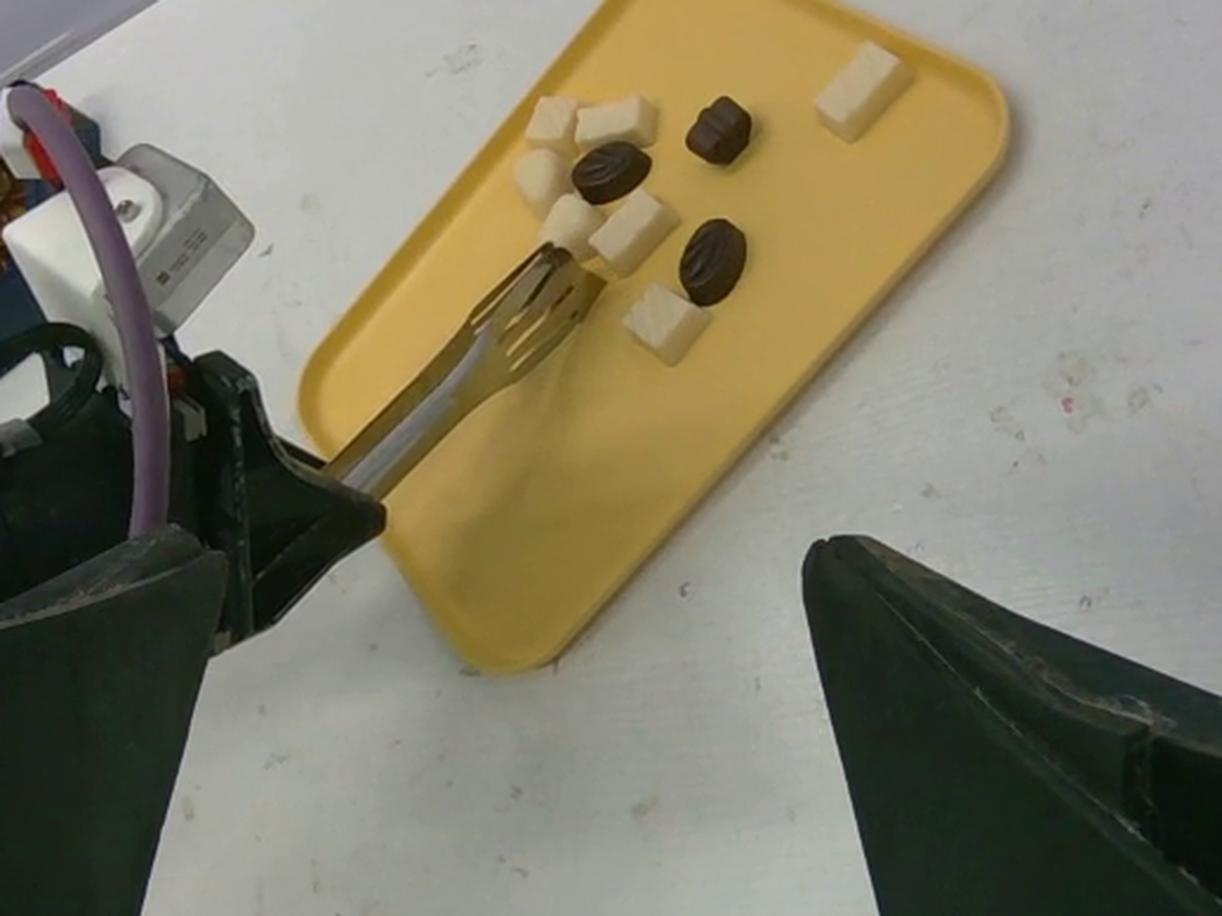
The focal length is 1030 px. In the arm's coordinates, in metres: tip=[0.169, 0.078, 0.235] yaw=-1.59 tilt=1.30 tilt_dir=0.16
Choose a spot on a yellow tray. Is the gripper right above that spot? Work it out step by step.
Yellow tray: pixel (552, 493)
Where the gripper would land: (897, 699)
Error right in the image ≈ -0.133 m
Error up in the image ≈ 0.093 m
Image right, in the arm's axes = (cos(yaw), sin(yaw)) = (cos(-1.59), sin(-1.59)) = (-0.019, -1.000)
Image up, in the arm's axes = (-sin(yaw), cos(yaw)) = (1.000, -0.019)
Move = error right × image right + error up × image up = -0.133 × (-0.019, -1.000) + 0.093 × (1.000, -0.019) = (0.096, 0.131) m
Target = tip + move = (0.169, 0.078) + (0.096, 0.131) = (0.265, 0.209) m
Length of the move = √(0.096² + 0.131²) = 0.162 m
Lined up (within 0.02 m)? 0.162 ≥ 0.02, so no
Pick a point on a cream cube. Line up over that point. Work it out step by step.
Cream cube: pixel (869, 81)
Where the gripper would land: (897, 699)
Error right in the image ≈ 0.022 m (as if seen from straight overhead; perspective puts the point's pixel left of the landing spot)
Error up in the image ≈ 0.233 m
Image right, in the arm's axes = (cos(yaw), sin(yaw)) = (cos(-1.59), sin(-1.59)) = (-0.019, -1.000)
Image up, in the arm's axes = (-sin(yaw), cos(yaw)) = (1.000, -0.019)
Move = error right × image right + error up × image up = 0.022 × (-0.019, -1.000) + 0.233 × (1.000, -0.019) = (0.233, -0.026) m
Target = tip + move = (0.169, 0.078) + (0.233, -0.026) = (0.402, 0.052) m
Length of the move = √(0.233² + (-0.026)²) = 0.234 m
Lined up already (within 0.02 m)? 0.234 ≥ 0.02, so no
